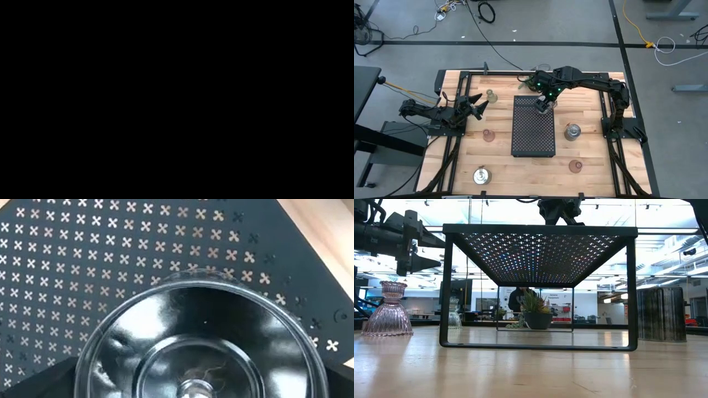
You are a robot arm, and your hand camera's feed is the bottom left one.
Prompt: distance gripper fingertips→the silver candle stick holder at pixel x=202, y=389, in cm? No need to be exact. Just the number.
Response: 2

